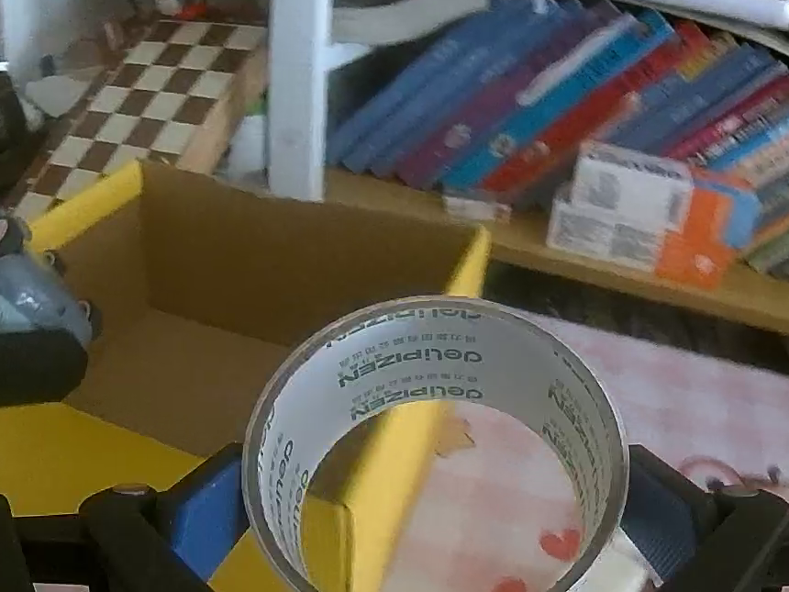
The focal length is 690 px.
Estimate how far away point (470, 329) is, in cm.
15.6
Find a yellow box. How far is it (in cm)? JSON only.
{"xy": [207, 280], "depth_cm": 44.4}
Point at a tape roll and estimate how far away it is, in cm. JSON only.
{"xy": [432, 346], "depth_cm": 16.0}
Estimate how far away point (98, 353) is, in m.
0.42
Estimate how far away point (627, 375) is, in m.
0.47
